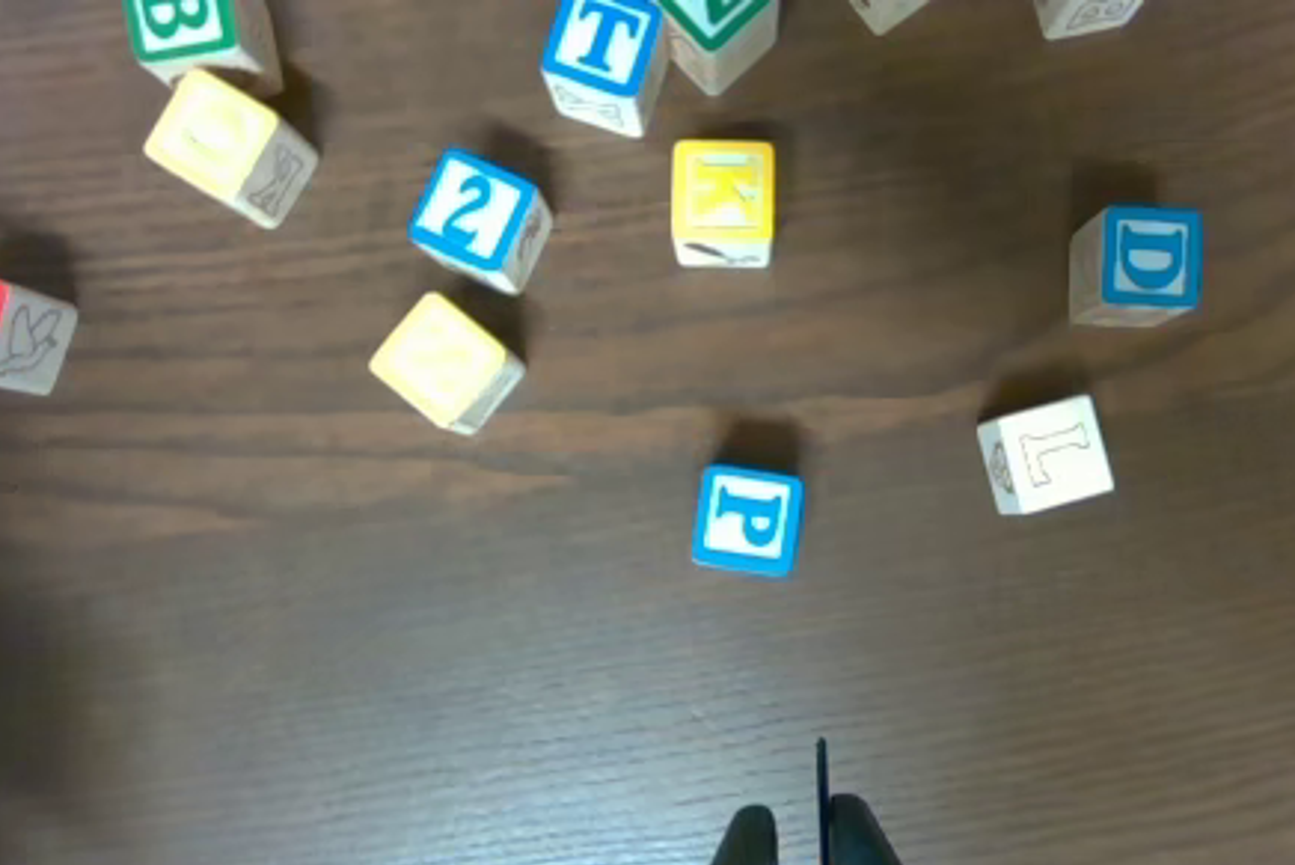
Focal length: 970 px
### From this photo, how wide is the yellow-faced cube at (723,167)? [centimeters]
The physical width of the yellow-faced cube at (723,167) comes out to 3.0 cm.

